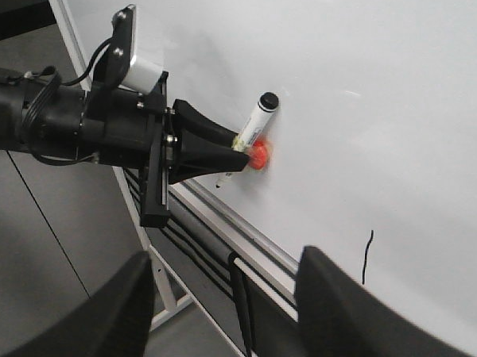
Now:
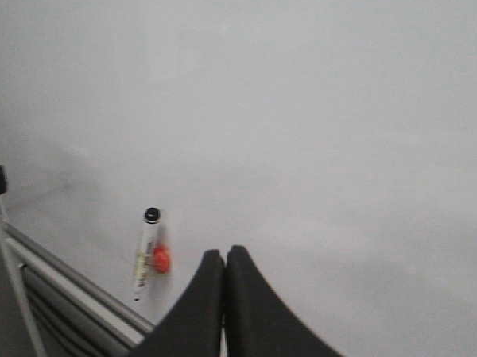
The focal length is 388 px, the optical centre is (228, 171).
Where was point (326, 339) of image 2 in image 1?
[473, 274]
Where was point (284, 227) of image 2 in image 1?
[446, 129]
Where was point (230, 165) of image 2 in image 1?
[377, 37]
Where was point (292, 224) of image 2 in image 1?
[462, 125]
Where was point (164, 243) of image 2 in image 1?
[268, 137]
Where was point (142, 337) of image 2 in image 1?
[232, 232]
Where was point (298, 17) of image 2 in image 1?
out of view
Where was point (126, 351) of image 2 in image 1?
[215, 243]
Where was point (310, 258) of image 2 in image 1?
out of view
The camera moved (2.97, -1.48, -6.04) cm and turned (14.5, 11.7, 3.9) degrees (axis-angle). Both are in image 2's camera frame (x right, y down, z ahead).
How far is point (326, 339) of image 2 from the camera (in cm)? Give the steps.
Same point in image 1: (473, 274)
Lens distortion: small
Corrected for the turn = (473, 274) rotated by (-14.5, -11.7, -3.9) degrees = (400, 357)
Disparity in x = 400 − 326 = 74 px
Pixels from centre = 400 − 228 = 172 px
Depth = (focal length × move right − pixels from centre × move ahead) / disparity = (388 × 2.97 − 172 × (-6.04)) / 74 = (1152.36 − (-1038.88)) / 74 = 2191.24 / 74 = 29.6 cm
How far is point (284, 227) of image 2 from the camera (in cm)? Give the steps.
Same point in image 1: (446, 129)
Lens distortion: small
Corrected for the turn = (446, 129) rotated by (-14.5, -11.7, -3.9) degrees = (351, 216)
Disparity in x = 351 − 284 = 67 px
Pixels from centre = 351 − 228 = 123 px
Depth = (focal length × move right − pixels from centre × move ahead) / disparity = (388 × 2.97 − 123 × (-6.04)) / 67 = (1152.36 − (-742.92)) / 67 = 1895.28 / 67 = 28.3 cm
